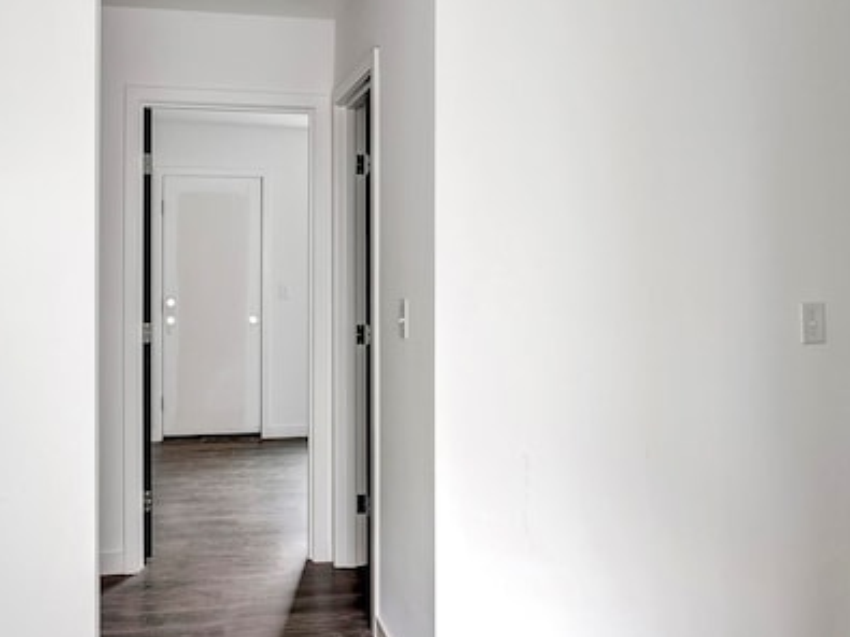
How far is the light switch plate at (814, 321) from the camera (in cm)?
244.7
